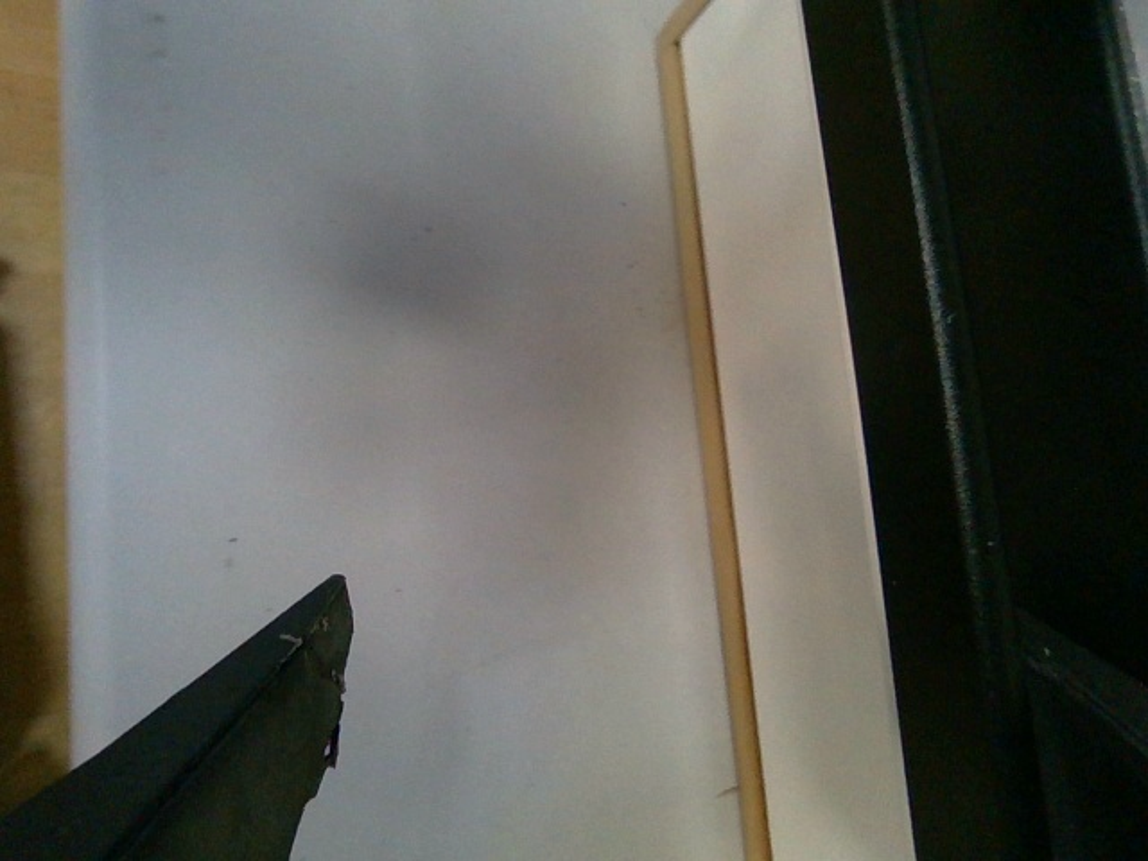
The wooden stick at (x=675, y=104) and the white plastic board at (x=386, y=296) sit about 13.5 cm from each other.
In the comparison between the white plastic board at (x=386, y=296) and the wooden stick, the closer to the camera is the white plastic board.
